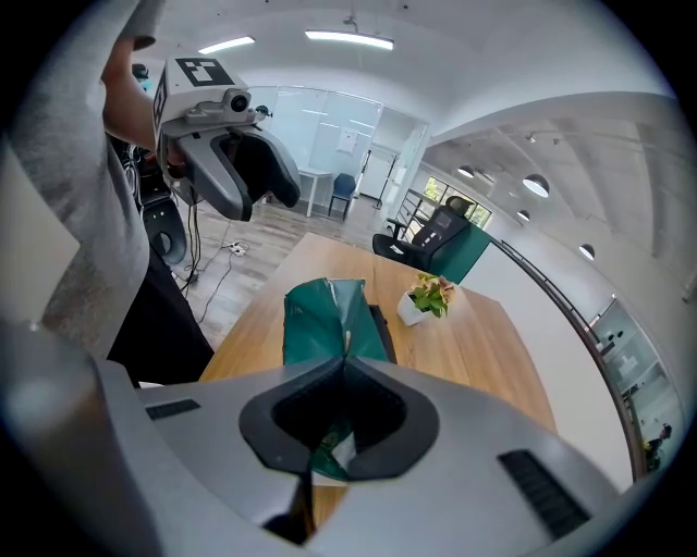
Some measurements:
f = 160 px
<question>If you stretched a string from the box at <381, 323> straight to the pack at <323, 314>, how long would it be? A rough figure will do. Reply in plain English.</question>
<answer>distance from the box at <381, 323> to the pack at <323, 314> is roughly 15 centimeters</answer>
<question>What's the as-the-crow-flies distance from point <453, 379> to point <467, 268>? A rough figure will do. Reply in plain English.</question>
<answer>As the crow flies, point <453, 379> to point <467, 268> is 105 centimeters.</answer>
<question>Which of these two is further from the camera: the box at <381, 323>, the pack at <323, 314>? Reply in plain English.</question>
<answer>Of the pair the box at <381, 323> and the pack at <323, 314>, the one farther out is the box.</answer>
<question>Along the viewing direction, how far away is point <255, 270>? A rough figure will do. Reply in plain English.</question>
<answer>Point <255, 270> sits 146 centimeters from the camera.</answer>
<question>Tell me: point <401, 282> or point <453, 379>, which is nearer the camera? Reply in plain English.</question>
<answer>Looking at point <401, 282> and point <453, 379>, the camera sits closer to point <453, 379>.</answer>
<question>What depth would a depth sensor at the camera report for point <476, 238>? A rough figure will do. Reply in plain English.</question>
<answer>The camera sees point <476, 238> at a depth of 105 centimeters.</answer>
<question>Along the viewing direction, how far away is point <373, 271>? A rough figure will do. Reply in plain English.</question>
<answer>As far as I can tell, point <373, 271> is 54 centimeters from the camera.</answer>
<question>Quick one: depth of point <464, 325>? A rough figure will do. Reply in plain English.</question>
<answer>From the viewpoint of this photo, point <464, 325> is 47 centimeters away.</answer>
